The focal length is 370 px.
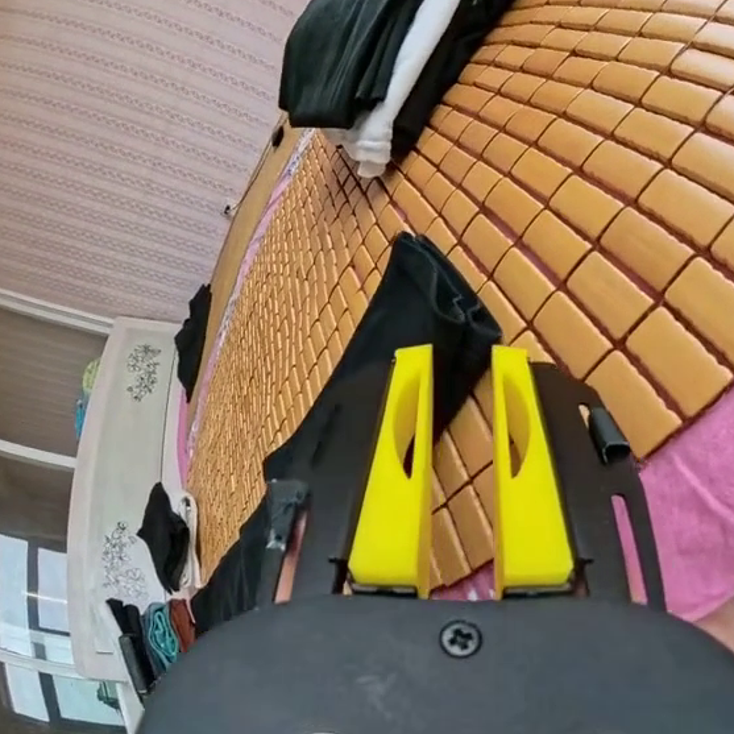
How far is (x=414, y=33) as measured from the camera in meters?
0.204

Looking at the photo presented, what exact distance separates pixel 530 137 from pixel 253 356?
0.501 m

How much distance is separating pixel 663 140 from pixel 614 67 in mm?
61

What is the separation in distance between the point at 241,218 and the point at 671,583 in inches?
56.61

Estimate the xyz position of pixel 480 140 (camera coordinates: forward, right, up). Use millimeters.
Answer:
(184, 60, 133)

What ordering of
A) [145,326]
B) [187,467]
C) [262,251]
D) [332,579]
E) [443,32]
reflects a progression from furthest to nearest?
[145,326]
[187,467]
[262,251]
[443,32]
[332,579]

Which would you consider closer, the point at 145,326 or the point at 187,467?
the point at 187,467

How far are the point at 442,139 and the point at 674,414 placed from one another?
224mm

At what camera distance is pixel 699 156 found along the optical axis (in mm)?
78

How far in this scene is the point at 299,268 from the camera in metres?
0.452

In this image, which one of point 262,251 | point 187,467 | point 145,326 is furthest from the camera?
point 145,326

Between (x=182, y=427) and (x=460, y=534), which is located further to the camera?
(x=182, y=427)

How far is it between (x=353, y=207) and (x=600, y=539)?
0.340 m

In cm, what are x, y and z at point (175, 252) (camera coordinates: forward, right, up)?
(165.6, -94.1, 52.2)

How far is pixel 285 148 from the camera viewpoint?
0.881 metres

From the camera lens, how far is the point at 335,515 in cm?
7.3

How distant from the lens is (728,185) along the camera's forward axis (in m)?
0.069

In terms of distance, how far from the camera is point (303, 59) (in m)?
0.291

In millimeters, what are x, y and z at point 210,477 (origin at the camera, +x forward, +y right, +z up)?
(792, -358, -241)

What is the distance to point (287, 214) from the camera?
0.595 m

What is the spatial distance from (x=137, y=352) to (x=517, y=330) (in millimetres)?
1980

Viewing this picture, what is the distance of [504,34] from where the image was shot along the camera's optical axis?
0.626 feet

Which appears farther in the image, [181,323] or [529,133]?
[181,323]
